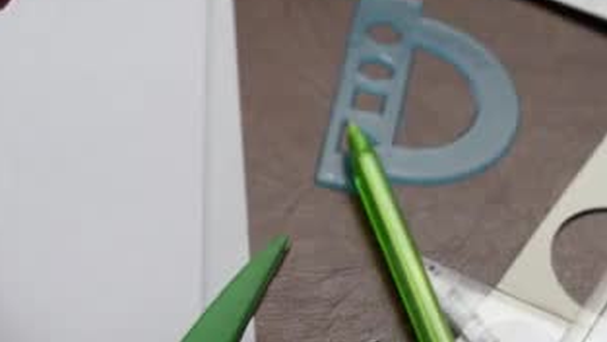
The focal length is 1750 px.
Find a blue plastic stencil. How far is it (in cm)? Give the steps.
Location: (396, 90)
Endpoints: (350, 43), (497, 160)
Apparent size = sqrt((497 - 350)^2 + (160 - 43)^2) = 188 px
Physical size ≈ 7.5 cm
Depth = focal length * physical size / apparent size = 1750 * 7.5 / 188 = 69.8 cm
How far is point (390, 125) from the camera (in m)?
0.688
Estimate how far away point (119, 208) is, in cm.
64.8
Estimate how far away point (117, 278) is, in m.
0.629
